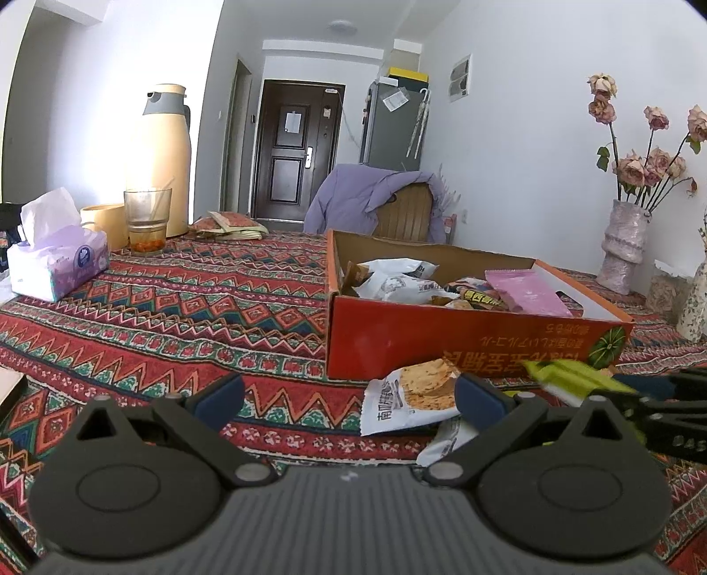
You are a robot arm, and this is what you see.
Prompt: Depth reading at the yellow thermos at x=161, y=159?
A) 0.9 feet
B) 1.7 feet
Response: B

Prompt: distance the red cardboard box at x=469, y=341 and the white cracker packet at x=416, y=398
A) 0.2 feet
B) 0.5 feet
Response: A

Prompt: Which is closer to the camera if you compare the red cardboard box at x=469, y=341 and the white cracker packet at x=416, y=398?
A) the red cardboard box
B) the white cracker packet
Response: B

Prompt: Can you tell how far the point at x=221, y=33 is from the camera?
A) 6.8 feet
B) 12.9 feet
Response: A

